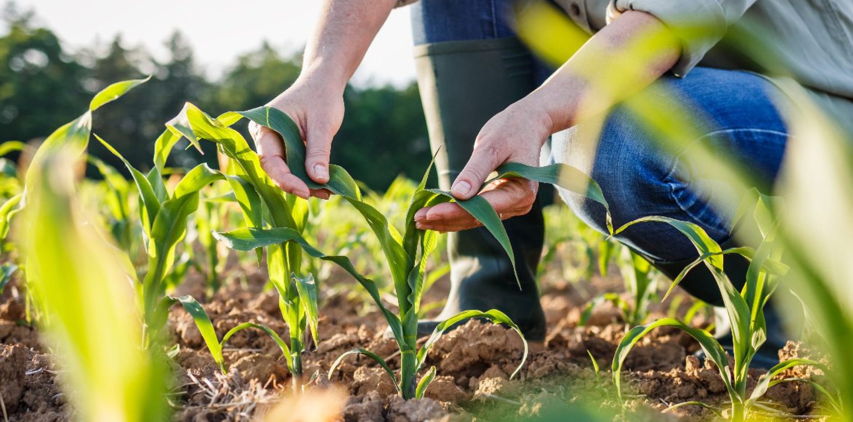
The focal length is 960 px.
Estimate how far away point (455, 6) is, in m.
1.233
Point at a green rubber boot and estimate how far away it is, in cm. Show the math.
Location: (455, 130)
Endpoints: (463, 41), (529, 340)
Span in the image = √((529 - 463)² + (340 - 41)²) = 306 px
Physical span ≈ 39.7 cm
Depth = focal length · physical span / span in the image = 960 · 39.7 / 306 = 124.5 cm
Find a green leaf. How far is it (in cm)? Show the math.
Location: (294, 236)
Endpoints: (217, 233), (402, 327)
Span in the image = √((402 - 217)² + (327 - 233)²) = 208 px
Physical span ≈ 18.1 cm
Depth = focal length · physical span / span in the image = 960 · 18.1 / 208 = 83.5 cm
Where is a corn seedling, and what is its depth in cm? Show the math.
Location: (399, 247)
Endpoints: (222, 234), (522, 336)
Span in the image = √((522 - 222)² + (336 - 234)²) = 317 px
Physical span ≈ 28.2 cm
Depth = focal length · physical span / span in the image = 960 · 28.2 / 317 = 85.4 cm
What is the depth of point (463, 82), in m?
1.236
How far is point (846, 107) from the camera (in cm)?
109.9
